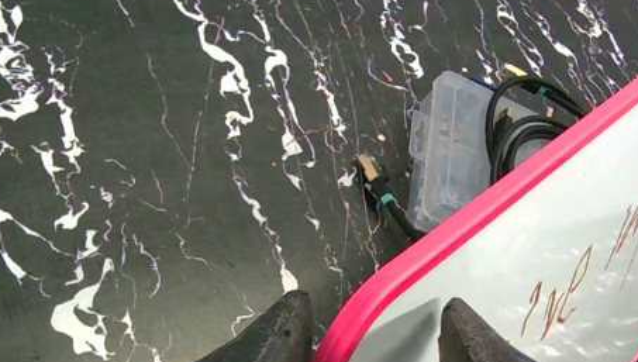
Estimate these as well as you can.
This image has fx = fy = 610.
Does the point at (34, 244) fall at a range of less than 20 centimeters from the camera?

No.

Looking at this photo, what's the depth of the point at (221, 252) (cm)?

The distance between the lens and the point at (221, 252) is 39.4 centimeters.

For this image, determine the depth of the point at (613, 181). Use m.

The point at (613, 181) appears at a camera distance of 0.207 meters.

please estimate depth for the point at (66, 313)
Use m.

The estimated depth of the point at (66, 313) from the camera is 0.343 meters.

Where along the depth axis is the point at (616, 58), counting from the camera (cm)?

In camera coordinates, the point at (616, 58) has a depth of 69.1 centimeters.

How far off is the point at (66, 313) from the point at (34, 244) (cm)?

The straight-line distance between the point at (34, 244) and the point at (66, 313) is 4.4 centimeters.

